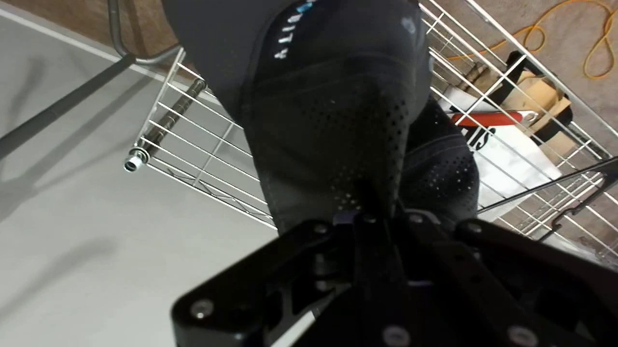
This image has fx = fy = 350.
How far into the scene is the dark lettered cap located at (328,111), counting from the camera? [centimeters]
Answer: Around 16.3cm.
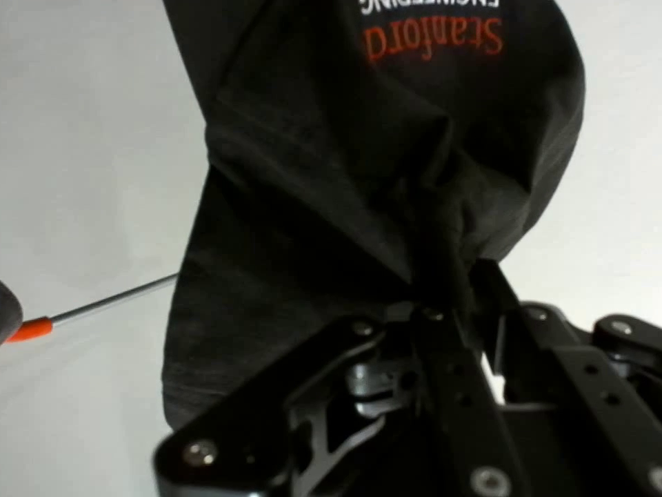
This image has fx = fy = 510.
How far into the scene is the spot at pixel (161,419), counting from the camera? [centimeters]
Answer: Around 78.3cm.
